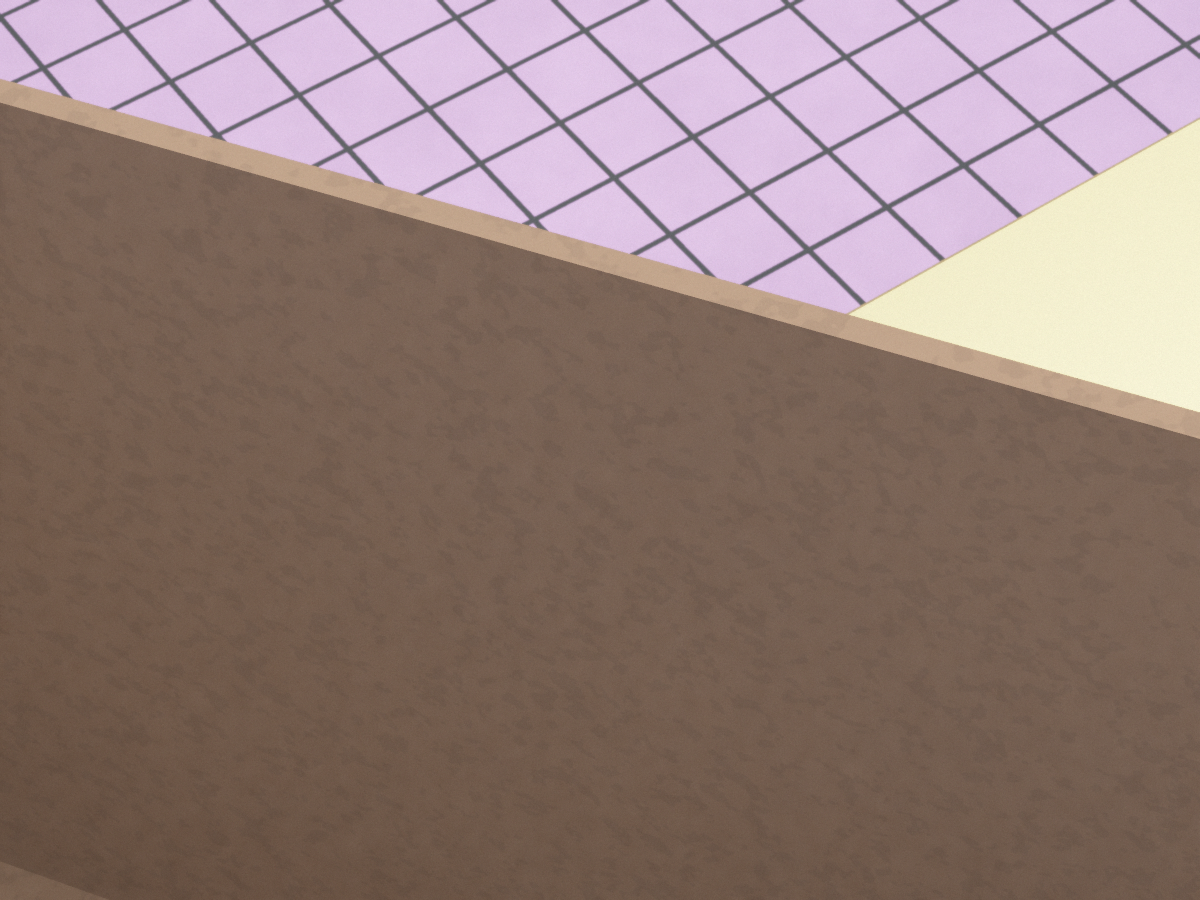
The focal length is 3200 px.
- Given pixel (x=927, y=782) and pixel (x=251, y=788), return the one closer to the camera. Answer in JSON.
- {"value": "pixel (x=927, y=782)"}
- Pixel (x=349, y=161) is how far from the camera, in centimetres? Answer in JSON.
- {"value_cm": 172.6}
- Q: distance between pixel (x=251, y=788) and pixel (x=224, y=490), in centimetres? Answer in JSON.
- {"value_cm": 8.5}
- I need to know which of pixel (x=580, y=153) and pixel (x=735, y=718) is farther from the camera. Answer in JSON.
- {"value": "pixel (x=580, y=153)"}
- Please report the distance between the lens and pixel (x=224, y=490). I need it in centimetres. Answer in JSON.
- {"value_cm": 48.1}
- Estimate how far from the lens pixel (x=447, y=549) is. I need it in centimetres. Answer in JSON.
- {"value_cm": 46.9}
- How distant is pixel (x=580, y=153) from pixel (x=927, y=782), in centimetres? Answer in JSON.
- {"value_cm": 127.6}
